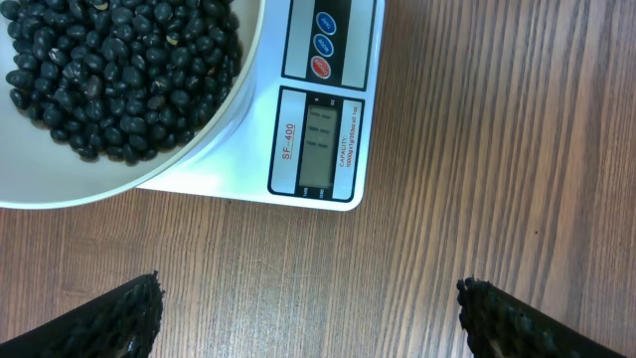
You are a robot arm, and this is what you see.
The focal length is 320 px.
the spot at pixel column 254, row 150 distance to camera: 199 millimetres
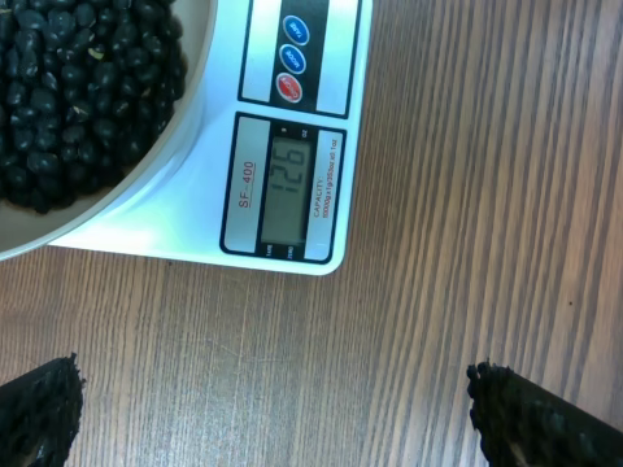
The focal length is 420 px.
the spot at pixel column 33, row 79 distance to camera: 158 millimetres
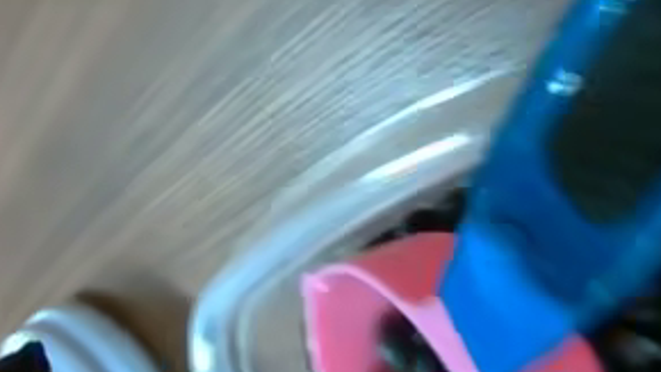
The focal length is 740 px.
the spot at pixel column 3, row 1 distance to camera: 368 millimetres
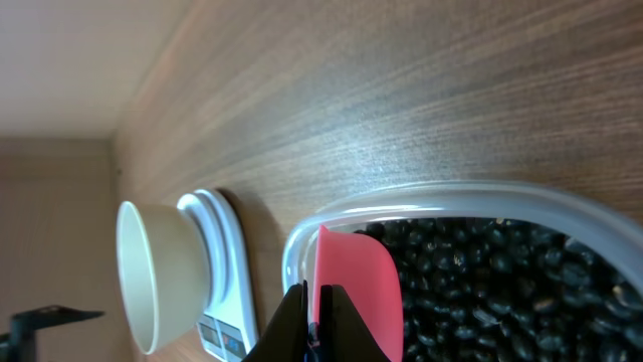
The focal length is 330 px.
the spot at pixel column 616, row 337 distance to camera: 111 millimetres
